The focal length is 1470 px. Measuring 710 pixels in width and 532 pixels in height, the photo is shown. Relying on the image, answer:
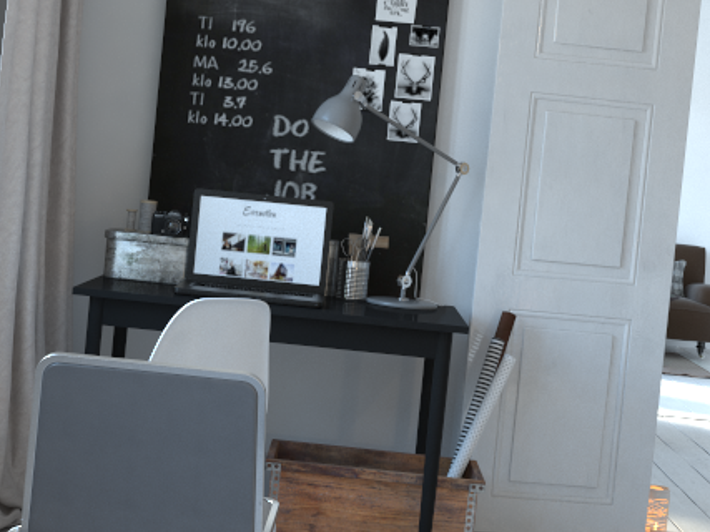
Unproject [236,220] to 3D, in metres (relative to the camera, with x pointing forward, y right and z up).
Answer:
(4.66, -0.37, 0.15)

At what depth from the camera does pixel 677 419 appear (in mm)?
8087

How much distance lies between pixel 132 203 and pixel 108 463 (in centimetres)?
242

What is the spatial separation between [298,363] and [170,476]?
7.75ft

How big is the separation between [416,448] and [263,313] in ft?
4.03

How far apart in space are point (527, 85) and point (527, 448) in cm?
120

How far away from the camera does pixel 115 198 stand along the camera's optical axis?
504 cm

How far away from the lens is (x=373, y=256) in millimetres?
4992

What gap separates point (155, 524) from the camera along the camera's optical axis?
2.75m

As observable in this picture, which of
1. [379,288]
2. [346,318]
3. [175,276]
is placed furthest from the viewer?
[379,288]

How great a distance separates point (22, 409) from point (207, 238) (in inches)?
30.9

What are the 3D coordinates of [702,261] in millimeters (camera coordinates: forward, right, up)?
(11834, 2745, 38)

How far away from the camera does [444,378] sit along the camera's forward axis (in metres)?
4.34

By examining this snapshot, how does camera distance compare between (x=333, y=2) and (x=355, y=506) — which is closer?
(x=355, y=506)

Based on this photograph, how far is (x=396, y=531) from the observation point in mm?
4502

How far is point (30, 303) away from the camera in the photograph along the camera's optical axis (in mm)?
4354

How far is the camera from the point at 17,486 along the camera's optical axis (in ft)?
14.7

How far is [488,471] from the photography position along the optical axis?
4.94 meters

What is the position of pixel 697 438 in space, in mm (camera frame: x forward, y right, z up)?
(7533, 1715, -860)

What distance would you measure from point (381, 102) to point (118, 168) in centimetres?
93

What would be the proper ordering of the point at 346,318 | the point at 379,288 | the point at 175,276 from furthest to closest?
1. the point at 379,288
2. the point at 175,276
3. the point at 346,318

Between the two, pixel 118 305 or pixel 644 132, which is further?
pixel 644 132

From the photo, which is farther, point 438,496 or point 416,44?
point 416,44
